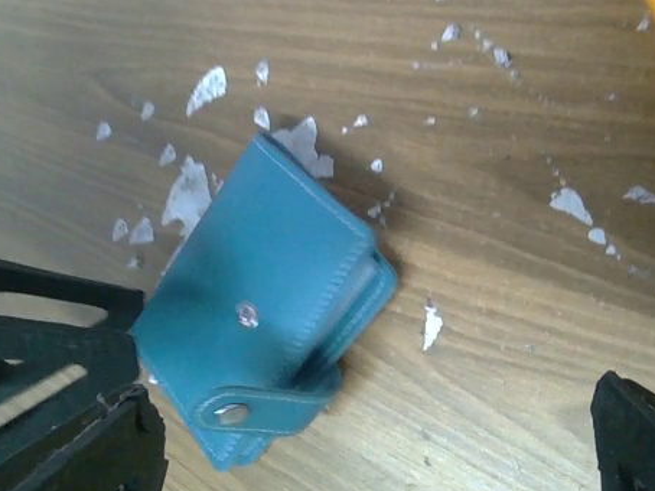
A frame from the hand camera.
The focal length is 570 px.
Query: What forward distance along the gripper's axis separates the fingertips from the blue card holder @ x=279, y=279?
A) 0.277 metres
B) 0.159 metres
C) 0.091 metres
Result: C)
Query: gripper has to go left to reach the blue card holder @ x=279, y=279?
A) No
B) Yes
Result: B)
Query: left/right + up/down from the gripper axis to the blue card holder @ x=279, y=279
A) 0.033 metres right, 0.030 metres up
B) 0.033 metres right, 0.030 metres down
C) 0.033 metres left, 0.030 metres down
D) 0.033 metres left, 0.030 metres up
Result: C)
